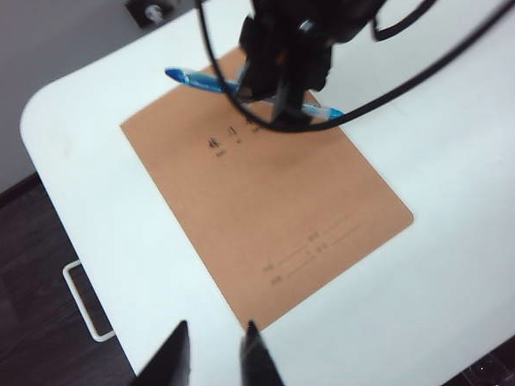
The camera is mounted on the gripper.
1. How far apart are the jaw tips and the whole tan-brown kraft-covered notebook at (265, 199)? (Unit: mm) No need to be exact. Digits only.
282
